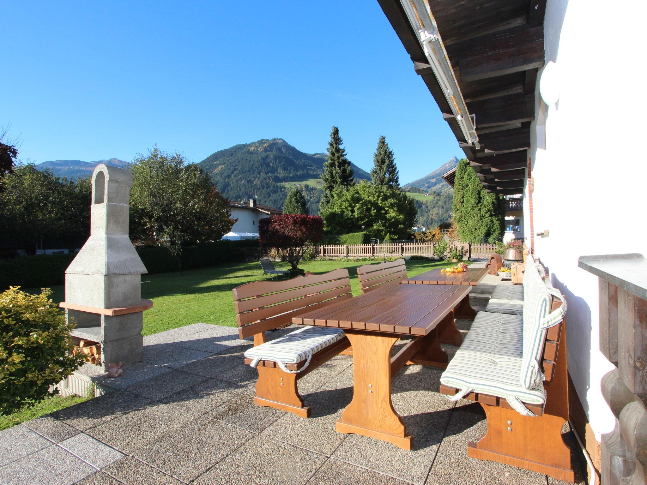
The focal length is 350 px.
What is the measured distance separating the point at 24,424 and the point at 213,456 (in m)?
1.51

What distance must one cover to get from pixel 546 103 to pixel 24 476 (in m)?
4.49

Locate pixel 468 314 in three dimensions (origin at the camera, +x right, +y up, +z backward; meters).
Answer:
(2.21, -1.09, -5.41)

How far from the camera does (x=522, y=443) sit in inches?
75.6

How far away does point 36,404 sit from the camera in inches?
130

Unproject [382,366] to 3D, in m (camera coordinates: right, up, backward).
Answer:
(0.38, -0.80, -2.28)

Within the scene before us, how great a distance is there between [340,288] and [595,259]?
3.17 m

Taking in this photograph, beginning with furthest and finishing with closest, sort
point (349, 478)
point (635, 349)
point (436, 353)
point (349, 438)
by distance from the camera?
point (436, 353), point (349, 438), point (349, 478), point (635, 349)

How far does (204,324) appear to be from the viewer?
5863mm

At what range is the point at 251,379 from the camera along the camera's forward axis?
3229mm

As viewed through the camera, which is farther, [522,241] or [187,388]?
[522,241]

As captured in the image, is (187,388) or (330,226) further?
(330,226)

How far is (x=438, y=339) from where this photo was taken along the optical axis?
414 centimetres

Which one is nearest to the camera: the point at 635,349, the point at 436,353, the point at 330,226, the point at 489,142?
the point at 635,349

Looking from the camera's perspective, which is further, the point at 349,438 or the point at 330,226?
the point at 330,226

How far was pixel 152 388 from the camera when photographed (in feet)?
10.1

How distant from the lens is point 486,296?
18.6 ft

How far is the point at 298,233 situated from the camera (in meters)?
15.1

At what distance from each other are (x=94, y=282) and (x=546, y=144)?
4688 mm

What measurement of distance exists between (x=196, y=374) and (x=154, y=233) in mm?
20014

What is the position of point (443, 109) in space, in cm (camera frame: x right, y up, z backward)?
(140, 155, -414)

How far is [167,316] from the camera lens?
23.2 feet

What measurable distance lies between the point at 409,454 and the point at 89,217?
25.1 m
